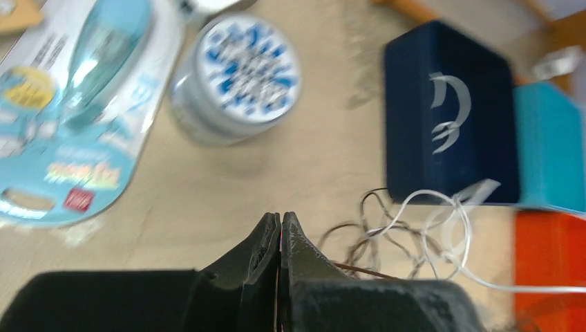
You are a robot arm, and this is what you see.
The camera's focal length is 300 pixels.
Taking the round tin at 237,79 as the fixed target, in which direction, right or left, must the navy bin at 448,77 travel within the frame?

Left.

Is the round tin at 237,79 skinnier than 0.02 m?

No.

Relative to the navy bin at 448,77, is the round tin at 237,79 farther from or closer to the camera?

Closer.

